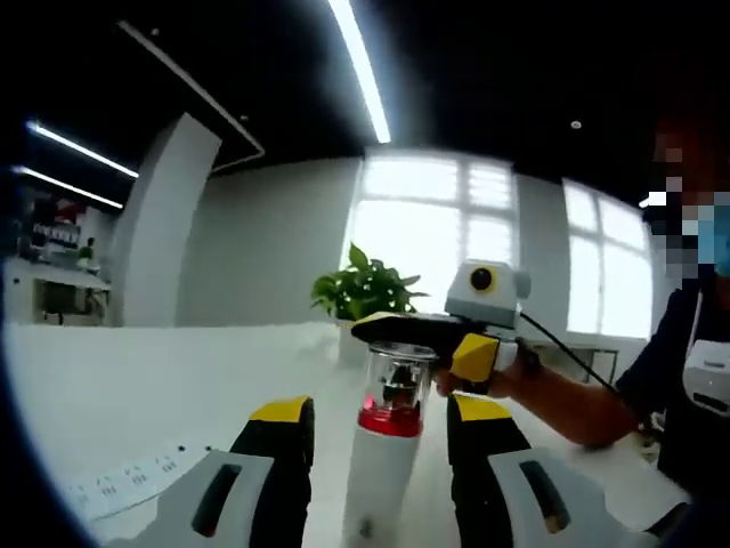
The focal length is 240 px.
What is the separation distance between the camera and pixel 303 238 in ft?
8.11

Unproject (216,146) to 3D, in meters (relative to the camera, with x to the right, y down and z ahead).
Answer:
(-1.853, -1.630, 1.974)

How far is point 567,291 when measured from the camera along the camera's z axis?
1947mm

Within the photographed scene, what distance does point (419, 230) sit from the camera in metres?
2.35

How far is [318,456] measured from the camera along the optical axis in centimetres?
23.3

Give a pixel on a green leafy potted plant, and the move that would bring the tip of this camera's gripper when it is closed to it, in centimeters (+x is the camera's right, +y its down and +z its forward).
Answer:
(363, 289), offset (-4.0, -4.6, 63.7)

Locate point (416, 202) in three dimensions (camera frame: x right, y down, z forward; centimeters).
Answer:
(41.9, -88.9, 239.2)

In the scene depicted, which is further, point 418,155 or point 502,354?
point 418,155

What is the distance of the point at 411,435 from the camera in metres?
0.12

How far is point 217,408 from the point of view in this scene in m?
0.27

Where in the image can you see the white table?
(148, 388)

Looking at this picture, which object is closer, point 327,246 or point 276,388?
point 276,388

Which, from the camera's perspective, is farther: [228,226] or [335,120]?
[228,226]

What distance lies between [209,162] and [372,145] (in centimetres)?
195.0

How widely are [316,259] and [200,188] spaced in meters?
1.60

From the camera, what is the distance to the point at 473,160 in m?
2.32

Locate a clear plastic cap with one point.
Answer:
(400, 371)

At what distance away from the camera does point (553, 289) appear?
1.98 metres

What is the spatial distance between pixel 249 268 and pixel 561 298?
136.08 inches

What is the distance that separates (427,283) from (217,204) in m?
3.06
